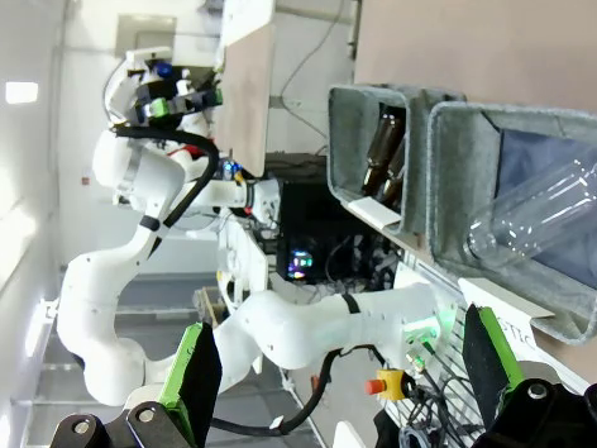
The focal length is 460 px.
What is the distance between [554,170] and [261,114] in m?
1.47

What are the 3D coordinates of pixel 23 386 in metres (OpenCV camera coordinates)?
(-2.532, 1.482, 3.517)

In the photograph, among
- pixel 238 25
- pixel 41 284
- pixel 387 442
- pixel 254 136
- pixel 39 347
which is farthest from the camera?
pixel 41 284

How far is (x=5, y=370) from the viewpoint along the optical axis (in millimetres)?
3191

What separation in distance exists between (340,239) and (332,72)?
104.0 centimetres

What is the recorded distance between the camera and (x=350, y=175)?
93.3cm

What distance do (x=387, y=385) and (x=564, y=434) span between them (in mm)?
1046

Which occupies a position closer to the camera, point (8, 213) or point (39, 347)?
point (8, 213)

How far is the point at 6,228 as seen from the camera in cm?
352.8

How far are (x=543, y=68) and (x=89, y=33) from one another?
6.19 metres

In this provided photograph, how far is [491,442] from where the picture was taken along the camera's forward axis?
0.271ft

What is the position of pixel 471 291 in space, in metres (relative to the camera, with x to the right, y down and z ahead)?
(0.213, 0.085, 0.541)

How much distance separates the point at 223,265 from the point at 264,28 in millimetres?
1490

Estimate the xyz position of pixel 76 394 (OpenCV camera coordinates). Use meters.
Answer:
(-2.097, 1.591, 3.789)

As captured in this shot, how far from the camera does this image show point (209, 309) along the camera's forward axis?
16.816 ft

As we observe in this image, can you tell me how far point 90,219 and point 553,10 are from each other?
6.26 meters

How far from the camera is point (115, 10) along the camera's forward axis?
538.7 centimetres

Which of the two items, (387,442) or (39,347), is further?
(39,347)

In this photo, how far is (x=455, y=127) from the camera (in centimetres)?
58.2

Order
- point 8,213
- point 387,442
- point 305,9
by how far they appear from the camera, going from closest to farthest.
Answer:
point 387,442 < point 305,9 < point 8,213

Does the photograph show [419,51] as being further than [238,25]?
No

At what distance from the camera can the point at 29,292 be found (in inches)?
164.81

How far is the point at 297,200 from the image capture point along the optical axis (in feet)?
7.10
